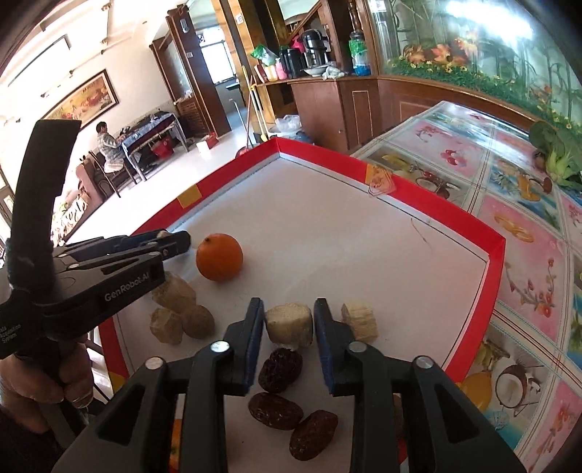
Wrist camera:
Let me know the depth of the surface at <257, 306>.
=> 106 millimetres
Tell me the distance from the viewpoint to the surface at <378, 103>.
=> 1091 millimetres
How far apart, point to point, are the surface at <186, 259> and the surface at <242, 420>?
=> 138 millimetres
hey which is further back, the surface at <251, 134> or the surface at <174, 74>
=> the surface at <174, 74>
